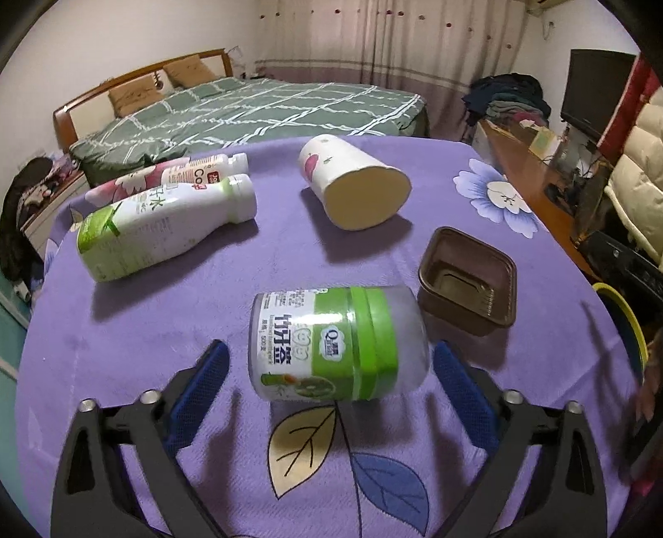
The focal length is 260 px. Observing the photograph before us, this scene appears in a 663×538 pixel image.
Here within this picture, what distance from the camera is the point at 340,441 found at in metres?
0.11

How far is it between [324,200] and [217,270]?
92mm

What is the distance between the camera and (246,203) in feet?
0.63

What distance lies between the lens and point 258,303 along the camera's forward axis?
0.11 meters

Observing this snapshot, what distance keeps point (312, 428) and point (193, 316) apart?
102 millimetres

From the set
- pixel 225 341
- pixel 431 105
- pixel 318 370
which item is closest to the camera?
pixel 318 370

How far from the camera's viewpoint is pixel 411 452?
0.10 m

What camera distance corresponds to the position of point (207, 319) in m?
0.15

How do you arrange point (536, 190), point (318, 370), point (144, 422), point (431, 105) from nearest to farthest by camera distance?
1. point (144, 422)
2. point (318, 370)
3. point (536, 190)
4. point (431, 105)

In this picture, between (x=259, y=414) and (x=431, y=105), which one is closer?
(x=259, y=414)

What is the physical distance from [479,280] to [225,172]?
23.2 cm

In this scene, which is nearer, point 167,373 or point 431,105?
point 167,373

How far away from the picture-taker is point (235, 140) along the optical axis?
2.589ft

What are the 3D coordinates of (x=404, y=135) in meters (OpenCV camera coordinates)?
(0.336, -0.611, 1.035)

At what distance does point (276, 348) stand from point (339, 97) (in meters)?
1.65

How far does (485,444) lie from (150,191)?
0.25m

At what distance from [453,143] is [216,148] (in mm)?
740

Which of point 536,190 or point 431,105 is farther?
point 431,105

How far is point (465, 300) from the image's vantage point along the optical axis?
0.17 meters

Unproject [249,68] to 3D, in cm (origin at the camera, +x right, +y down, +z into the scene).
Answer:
(-102.1, -254.0, 238.4)

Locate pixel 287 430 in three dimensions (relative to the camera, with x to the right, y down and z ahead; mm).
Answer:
(-22, 81, 109)

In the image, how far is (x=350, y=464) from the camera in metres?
0.10

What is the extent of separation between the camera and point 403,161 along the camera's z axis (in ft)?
0.94
